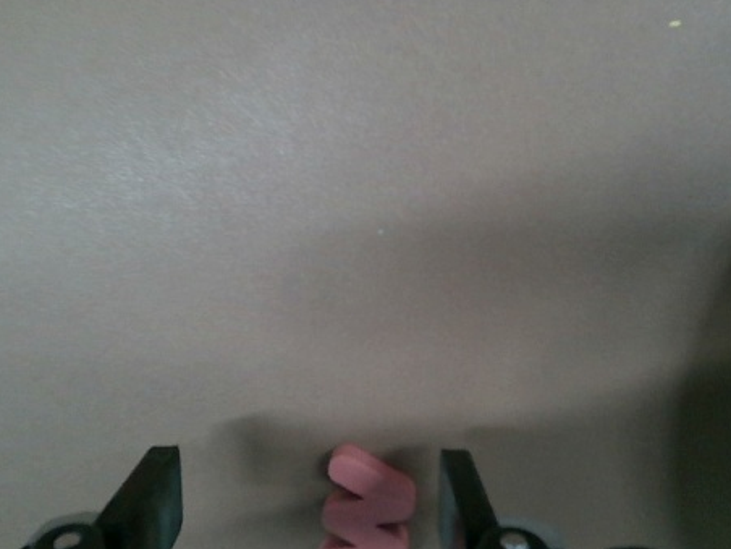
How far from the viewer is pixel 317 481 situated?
0.585ft

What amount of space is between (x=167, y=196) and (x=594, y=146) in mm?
114

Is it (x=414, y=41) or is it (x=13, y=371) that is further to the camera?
(x=13, y=371)

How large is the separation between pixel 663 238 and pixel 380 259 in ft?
0.238

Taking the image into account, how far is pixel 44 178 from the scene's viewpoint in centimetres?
17.5

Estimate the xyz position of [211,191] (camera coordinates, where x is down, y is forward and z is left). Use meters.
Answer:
(-0.023, 0.171, 0.042)

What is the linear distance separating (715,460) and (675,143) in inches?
3.24

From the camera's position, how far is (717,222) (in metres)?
0.157

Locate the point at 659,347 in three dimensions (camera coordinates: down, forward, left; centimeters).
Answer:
(1.9, 16.3, -7.6)

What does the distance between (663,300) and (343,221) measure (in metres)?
0.085

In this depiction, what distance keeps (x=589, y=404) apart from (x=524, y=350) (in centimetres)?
2.2

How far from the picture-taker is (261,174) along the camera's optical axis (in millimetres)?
168

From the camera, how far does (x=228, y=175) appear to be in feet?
0.556

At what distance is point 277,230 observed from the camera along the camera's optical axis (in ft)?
0.558

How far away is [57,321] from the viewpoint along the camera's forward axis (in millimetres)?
180

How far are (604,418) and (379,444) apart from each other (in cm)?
6.0

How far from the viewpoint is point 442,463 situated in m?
0.147

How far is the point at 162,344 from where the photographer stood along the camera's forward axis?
0.178 metres

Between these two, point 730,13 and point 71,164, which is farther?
point 71,164

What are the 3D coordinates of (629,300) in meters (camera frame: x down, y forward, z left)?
(0.007, 0.162, -0.068)

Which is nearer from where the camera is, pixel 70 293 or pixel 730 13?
pixel 730 13
